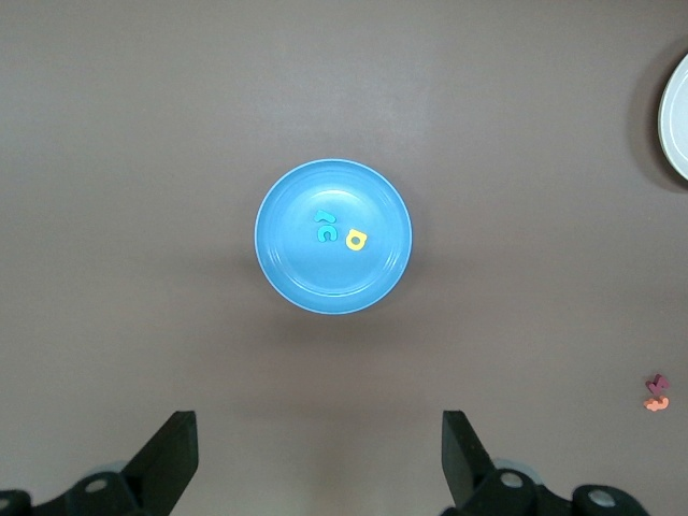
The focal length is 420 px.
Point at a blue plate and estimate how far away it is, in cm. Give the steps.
Position in the image: (333, 223)
Edge pixels: (255, 237), (411, 237)
Apparent size = 411 - 255 = 156 px
Real size ≈ 19.6 cm
Depth = focal length * real size / apparent size = 420 * 19.6 / 156 = 52.8 cm
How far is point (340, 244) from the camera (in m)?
0.545
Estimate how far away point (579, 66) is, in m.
0.507
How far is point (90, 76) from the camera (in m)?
0.504
